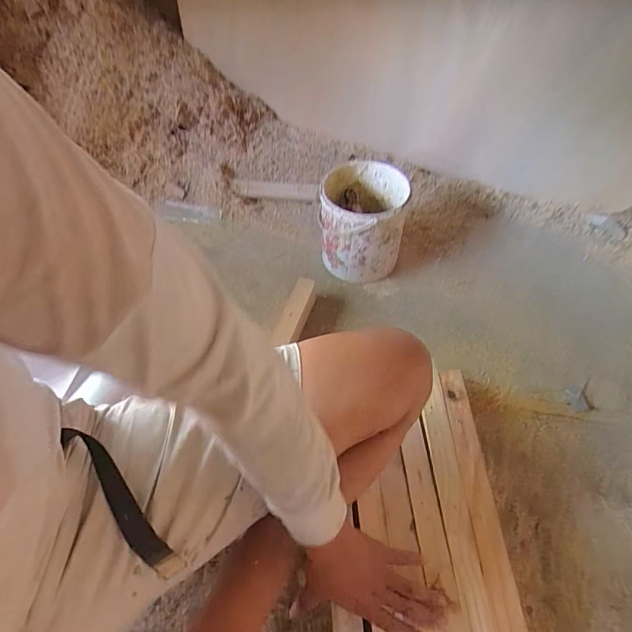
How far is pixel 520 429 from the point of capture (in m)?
0.707

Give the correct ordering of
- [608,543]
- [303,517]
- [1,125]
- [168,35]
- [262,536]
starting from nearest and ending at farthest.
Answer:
[1,125]
[303,517]
[262,536]
[608,543]
[168,35]

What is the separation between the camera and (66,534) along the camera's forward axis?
32.5cm

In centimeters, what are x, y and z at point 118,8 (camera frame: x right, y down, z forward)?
(-55.2, -85.6, 113.0)

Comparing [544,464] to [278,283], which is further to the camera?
[278,283]

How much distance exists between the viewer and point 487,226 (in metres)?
1.012

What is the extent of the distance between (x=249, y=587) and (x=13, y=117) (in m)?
0.508

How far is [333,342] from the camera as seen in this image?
507 mm

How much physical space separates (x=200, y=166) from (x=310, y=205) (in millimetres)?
313

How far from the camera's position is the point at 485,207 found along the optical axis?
3.428 ft

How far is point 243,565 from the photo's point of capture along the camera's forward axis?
0.474 m

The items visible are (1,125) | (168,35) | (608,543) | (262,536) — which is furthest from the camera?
(168,35)

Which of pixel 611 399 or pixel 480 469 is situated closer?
pixel 480 469

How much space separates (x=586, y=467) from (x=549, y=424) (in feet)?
0.266

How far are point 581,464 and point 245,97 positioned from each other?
1.165 metres

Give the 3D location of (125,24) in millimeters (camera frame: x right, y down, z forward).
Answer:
(-542, -828, 1151)

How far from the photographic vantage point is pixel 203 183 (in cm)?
109.5

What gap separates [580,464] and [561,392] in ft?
0.406

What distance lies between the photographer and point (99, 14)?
3.792 ft

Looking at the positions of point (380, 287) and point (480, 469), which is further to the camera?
point (380, 287)

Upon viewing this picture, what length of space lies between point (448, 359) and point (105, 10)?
4.322 feet

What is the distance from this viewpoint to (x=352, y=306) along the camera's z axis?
88.4 centimetres

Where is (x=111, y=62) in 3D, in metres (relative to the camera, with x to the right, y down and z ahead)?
(-0.545, -0.674, 1.077)
